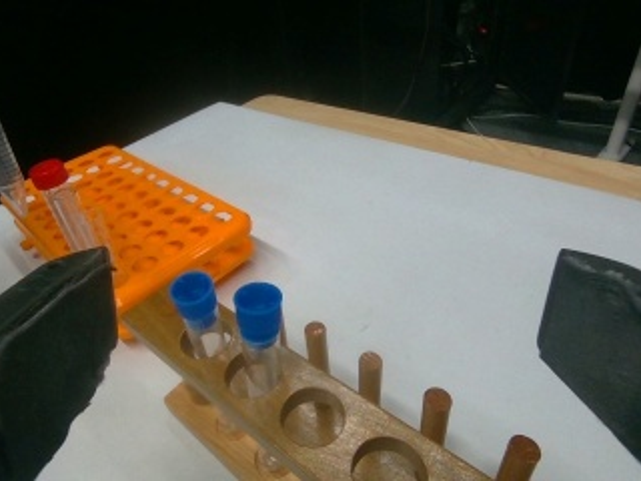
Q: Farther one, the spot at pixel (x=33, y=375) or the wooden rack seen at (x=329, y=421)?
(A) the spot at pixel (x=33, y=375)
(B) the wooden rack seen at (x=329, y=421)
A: (B)
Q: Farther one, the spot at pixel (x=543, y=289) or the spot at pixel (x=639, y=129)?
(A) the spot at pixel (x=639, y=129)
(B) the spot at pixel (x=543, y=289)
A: (A)
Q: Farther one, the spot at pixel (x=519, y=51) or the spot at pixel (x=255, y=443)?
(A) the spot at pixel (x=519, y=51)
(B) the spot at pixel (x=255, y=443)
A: (A)
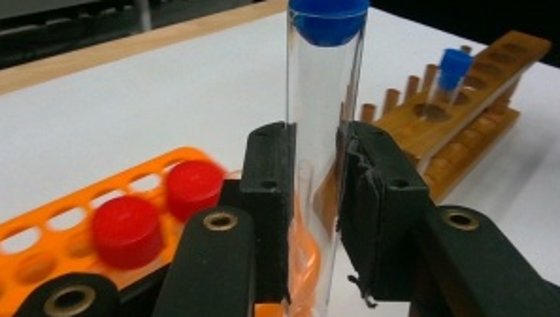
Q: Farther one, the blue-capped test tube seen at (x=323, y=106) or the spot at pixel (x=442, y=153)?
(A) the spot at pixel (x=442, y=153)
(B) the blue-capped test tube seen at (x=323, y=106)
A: (A)
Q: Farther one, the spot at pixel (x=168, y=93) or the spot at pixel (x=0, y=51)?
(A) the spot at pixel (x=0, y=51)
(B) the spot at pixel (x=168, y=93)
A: (A)
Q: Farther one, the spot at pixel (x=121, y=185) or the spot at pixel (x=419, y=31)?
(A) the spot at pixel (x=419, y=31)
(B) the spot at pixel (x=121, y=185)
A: (A)
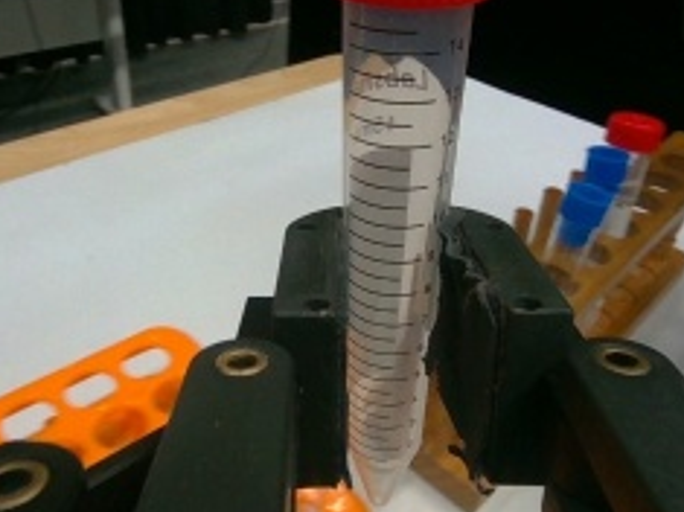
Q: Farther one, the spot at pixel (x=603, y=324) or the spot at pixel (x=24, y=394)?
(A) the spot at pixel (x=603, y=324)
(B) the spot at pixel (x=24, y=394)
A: (A)
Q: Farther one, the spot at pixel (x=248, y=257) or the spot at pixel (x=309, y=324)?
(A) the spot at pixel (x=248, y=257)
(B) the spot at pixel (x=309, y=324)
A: (A)
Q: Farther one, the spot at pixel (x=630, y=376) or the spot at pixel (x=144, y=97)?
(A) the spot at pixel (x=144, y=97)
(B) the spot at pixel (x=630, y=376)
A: (A)
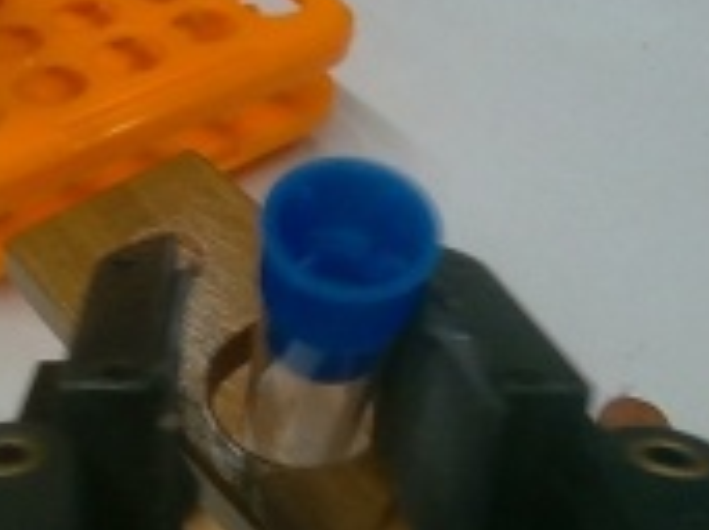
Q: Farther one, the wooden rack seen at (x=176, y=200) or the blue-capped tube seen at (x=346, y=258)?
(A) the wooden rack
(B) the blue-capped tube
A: (A)
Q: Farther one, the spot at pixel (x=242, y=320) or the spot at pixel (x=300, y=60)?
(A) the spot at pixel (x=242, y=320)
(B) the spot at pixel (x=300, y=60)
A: (B)
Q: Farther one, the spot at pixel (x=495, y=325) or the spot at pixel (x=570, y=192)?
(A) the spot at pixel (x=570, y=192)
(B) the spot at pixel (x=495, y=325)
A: (A)
